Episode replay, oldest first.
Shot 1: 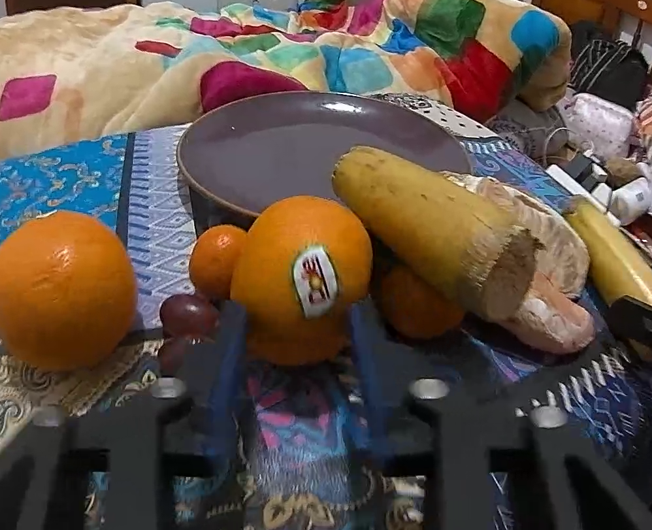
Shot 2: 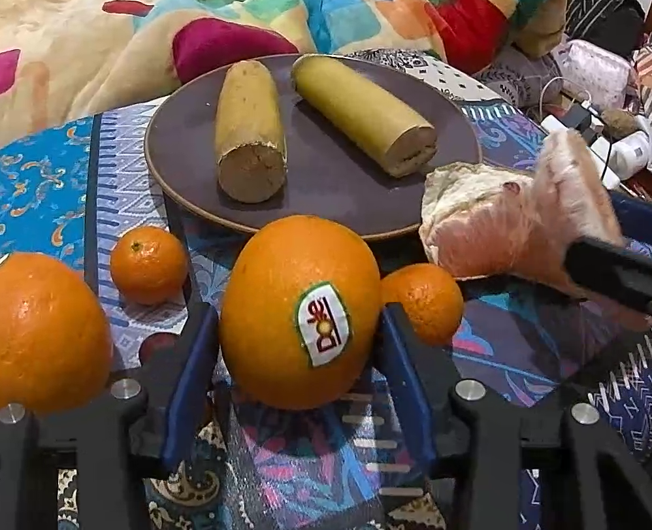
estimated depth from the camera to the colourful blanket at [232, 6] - 49 cm
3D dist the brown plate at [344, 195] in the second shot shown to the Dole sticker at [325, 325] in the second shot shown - 11 cm
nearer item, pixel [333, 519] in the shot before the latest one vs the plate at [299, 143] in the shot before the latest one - Pixel [333, 519] in the shot before the latest one
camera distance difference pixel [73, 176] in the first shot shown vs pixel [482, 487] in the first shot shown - 19 cm
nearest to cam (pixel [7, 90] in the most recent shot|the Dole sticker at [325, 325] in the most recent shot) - The Dole sticker at [325, 325] in the most recent shot
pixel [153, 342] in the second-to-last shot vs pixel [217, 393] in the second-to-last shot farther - Pixel [153, 342] in the second-to-last shot
